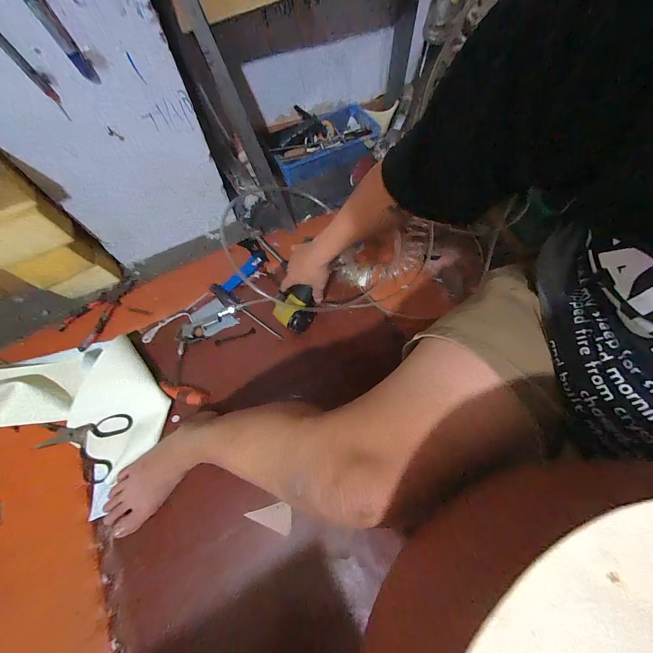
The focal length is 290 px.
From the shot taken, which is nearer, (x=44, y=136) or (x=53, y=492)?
(x=44, y=136)

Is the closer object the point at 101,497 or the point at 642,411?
the point at 642,411

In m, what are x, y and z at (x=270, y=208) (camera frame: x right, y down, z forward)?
(-0.161, -0.338, 0.826)

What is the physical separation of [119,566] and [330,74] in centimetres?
122.0

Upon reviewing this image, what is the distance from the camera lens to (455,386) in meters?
0.278

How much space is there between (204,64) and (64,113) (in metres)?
0.289

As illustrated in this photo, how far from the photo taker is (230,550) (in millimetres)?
506

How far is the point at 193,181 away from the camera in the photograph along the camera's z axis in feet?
2.206

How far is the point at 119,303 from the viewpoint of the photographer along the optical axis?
696mm

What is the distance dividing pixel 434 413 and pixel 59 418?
728mm

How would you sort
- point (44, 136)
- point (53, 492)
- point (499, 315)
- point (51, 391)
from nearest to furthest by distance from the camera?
point (499, 315) → point (44, 136) → point (53, 492) → point (51, 391)

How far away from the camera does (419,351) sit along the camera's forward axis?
0.338 meters

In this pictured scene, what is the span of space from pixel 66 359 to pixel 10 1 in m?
0.594

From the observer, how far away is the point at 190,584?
1.570ft

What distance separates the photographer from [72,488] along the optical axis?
0.553 meters

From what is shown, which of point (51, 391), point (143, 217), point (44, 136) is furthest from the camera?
point (143, 217)

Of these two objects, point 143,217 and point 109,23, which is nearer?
point 109,23

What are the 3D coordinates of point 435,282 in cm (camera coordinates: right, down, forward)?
(27.7, -11.1, 73.3)

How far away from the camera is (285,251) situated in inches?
30.84

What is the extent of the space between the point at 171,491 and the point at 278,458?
14.51 inches

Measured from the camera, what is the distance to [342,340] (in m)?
0.665

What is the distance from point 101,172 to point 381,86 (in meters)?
0.836

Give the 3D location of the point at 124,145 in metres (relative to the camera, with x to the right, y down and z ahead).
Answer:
(-0.387, -0.345, 0.552)
